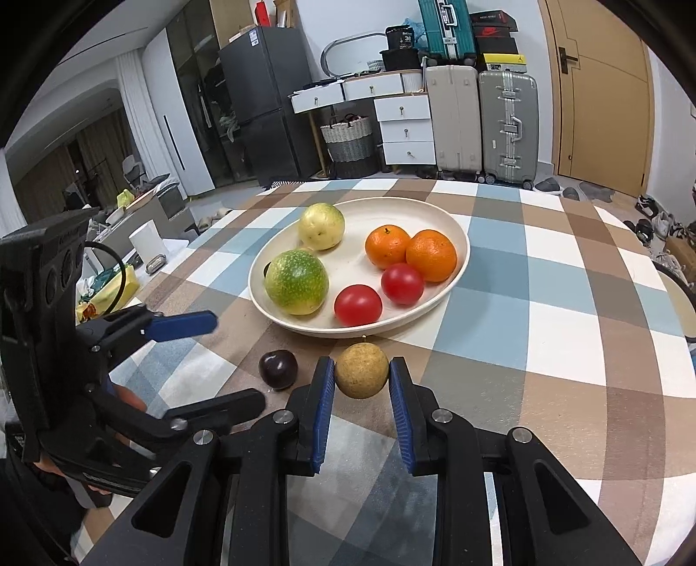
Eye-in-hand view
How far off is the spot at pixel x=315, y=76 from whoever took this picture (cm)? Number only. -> 192.0
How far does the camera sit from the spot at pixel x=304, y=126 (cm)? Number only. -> 206.9
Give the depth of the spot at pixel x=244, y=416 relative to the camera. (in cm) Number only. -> 11.7
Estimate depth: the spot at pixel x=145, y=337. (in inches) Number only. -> 5.3
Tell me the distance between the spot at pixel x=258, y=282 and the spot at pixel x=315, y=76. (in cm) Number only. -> 280.4
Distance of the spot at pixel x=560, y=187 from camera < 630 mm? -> no
